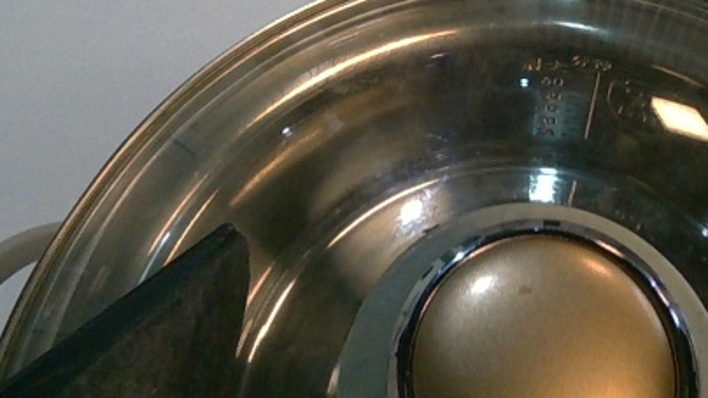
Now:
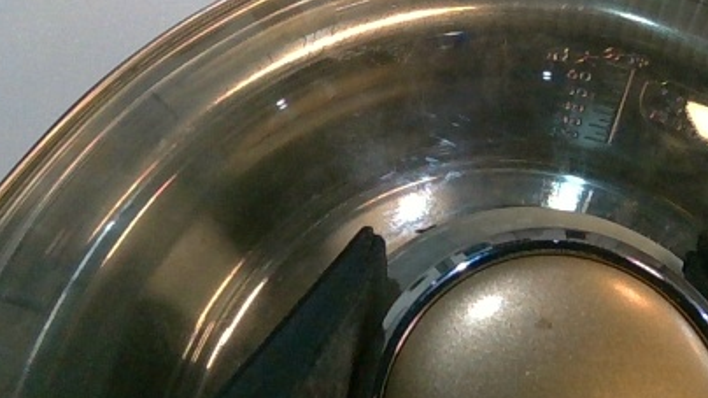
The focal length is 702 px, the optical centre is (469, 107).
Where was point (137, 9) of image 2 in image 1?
[138, 49]
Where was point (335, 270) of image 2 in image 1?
on the gripper
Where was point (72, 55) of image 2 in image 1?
[81, 98]
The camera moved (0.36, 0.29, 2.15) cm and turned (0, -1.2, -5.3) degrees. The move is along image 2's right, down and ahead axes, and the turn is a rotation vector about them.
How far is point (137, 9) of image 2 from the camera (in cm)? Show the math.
Same point in image 1: (138, 49)
Lens distortion: small
Corrected for the turn = (138, 49) rotated by (0, 1.2, 5.3) degrees = (162, 20)
Parallax in x = 162 - 137 = 25 px
Pixels from centre = 162 - 469 = -307 px
Depth = (focal length × move right - pixels from centre × move ahead) / parallax = (702 × 0.36 - (-307) × 2.15) / 25 = (252.72 - (-660.05)) / 25 = 912.77 / 25 = 36.5 cm
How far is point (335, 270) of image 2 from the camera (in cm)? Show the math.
Same point in image 1: it moves with the camera, so can't triangulate
Estimated depth ≈ 8.0 cm
